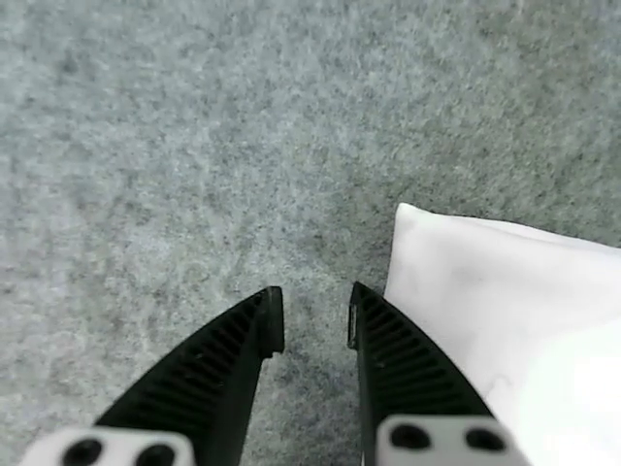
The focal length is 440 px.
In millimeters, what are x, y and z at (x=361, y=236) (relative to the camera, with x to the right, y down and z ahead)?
(19, 3, 135)

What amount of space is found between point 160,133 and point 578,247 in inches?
5.13

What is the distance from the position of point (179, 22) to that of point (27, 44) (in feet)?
0.130

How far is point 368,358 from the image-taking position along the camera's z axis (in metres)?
0.096

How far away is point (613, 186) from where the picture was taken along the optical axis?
0.135 metres

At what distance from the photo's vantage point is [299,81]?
0.121 metres

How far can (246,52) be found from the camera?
118mm

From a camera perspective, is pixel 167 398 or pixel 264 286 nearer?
pixel 167 398

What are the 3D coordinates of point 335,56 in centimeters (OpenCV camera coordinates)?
(1.0, -4.6, 11.9)

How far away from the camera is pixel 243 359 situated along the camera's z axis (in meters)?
0.101

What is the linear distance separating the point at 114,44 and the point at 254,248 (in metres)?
0.067

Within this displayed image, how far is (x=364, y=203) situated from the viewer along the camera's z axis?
0.132 m

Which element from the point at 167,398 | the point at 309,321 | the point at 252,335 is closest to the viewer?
the point at 167,398

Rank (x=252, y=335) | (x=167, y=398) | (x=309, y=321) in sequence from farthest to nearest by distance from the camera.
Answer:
(x=309, y=321) → (x=252, y=335) → (x=167, y=398)

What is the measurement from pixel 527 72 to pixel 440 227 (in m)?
0.049

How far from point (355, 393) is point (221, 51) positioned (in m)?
0.116

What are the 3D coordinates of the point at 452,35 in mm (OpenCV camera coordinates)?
(41, -52, 120)

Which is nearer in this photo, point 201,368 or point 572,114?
point 201,368

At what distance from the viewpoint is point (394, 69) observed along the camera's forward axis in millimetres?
121

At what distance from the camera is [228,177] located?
127 millimetres

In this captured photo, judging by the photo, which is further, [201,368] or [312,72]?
[312,72]

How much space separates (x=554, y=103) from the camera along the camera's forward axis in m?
0.127
